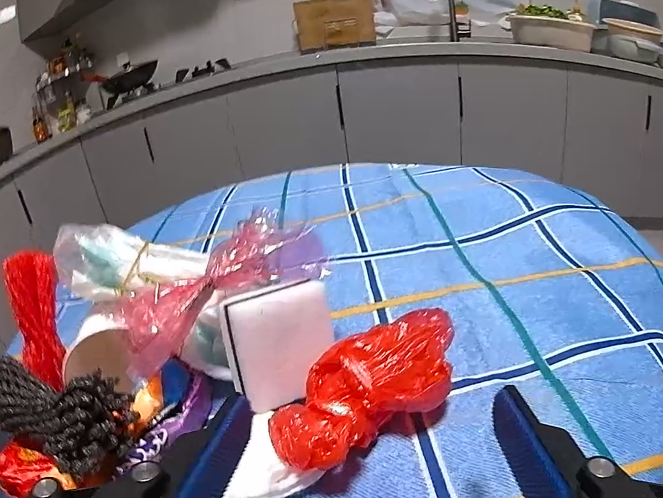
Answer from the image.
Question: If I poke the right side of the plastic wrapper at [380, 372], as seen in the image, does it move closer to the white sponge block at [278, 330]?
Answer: Yes.

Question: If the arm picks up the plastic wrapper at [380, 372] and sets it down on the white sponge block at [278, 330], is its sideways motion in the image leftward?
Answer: Yes.

